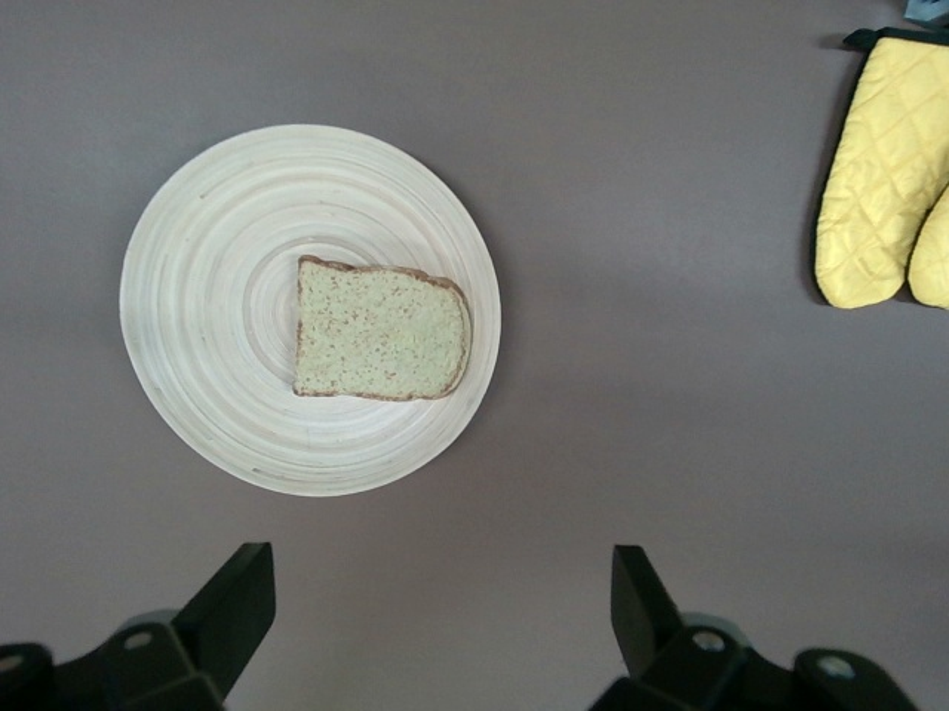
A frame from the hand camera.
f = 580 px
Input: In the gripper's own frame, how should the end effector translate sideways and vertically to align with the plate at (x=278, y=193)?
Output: Left by 151 mm, up by 171 mm
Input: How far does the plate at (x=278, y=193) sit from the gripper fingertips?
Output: About 383 mm
